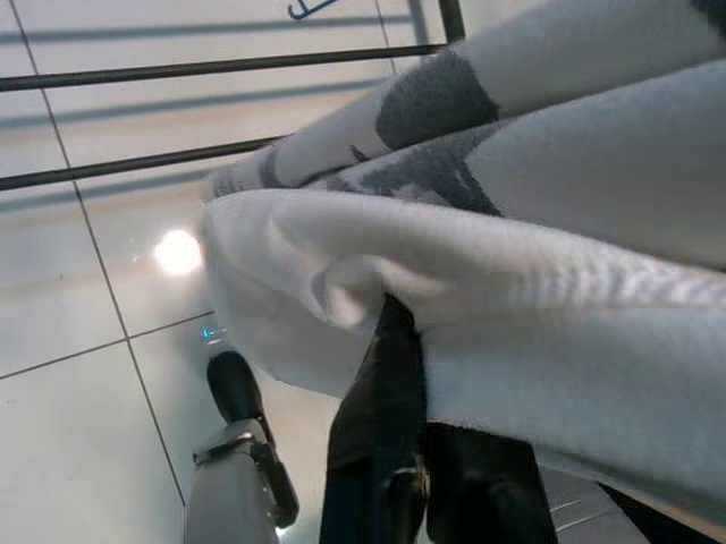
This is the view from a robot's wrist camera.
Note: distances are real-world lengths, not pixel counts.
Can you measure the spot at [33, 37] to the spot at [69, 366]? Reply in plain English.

distance from the spot at [33, 37] to the spot at [69, 366] is roughly 45.4 centimeters

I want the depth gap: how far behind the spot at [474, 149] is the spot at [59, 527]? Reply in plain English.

In this image, the spot at [59, 527] is behind the spot at [474, 149] by roughly 56.0 centimeters.

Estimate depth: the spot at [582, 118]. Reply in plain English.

Looking through the camera, the spot at [582, 118] is about 6.4 centimeters away.

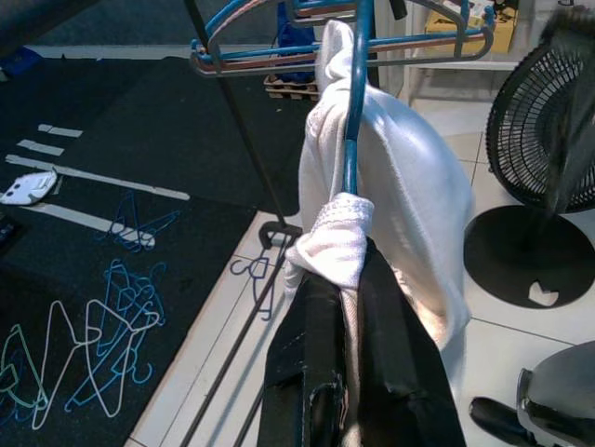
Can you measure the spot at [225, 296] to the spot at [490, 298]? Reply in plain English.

distance from the spot at [225, 296] to the spot at [490, 298] is roughly 74.5 centimeters

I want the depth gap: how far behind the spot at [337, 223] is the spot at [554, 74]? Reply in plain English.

In this image, the spot at [554, 74] is behind the spot at [337, 223] by roughly 63.4 centimeters.

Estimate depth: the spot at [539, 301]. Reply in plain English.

Looking through the camera, the spot at [539, 301] is about 97.5 centimeters away.

